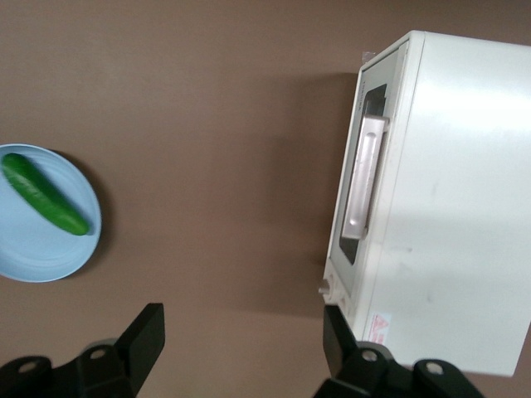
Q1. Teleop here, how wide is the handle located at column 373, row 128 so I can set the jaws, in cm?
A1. 2.2cm.

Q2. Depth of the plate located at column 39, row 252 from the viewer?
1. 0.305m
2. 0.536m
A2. 2. 0.536m

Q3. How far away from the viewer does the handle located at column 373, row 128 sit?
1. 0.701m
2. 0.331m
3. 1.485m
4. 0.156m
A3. 2. 0.331m

